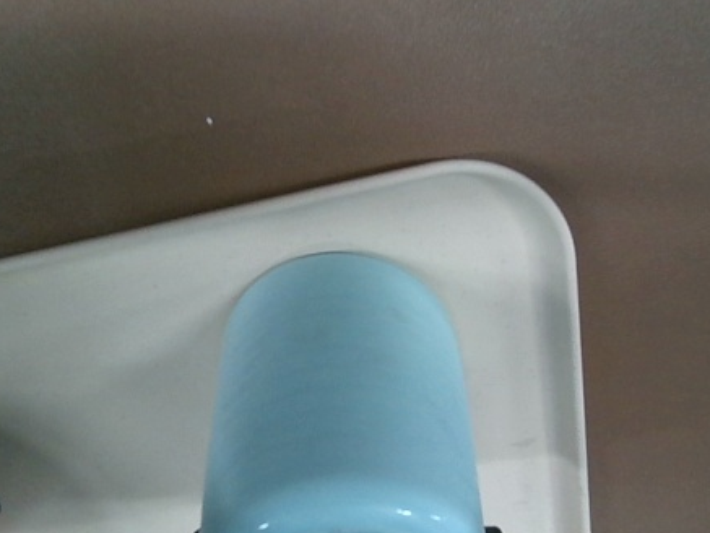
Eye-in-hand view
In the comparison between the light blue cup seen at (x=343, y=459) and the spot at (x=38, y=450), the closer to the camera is the light blue cup seen at (x=343, y=459).
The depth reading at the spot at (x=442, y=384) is 5.9 inches.
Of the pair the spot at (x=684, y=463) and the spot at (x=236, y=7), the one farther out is the spot at (x=684, y=463).
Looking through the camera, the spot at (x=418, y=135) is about 6.7 inches away.
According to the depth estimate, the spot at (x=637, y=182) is 7.1 inches from the camera.
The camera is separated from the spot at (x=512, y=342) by 7.6 inches.
